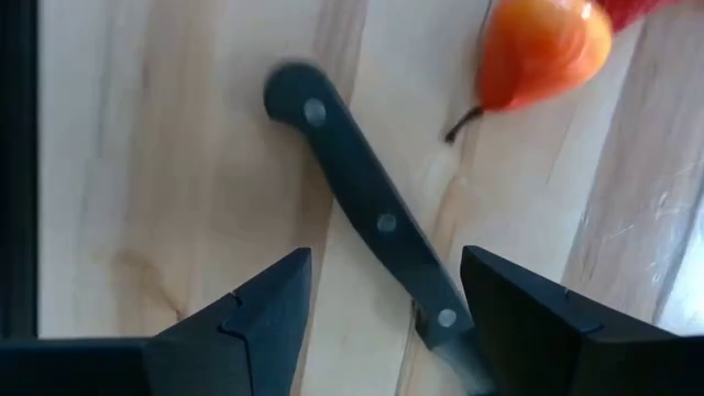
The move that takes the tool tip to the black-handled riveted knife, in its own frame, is 0.8 centimeters to the left, 1.0 centimeters up and 0.2 centimeters forward.
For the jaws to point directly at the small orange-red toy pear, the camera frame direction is up.
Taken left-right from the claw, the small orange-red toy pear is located 3.4 centimeters to the right.
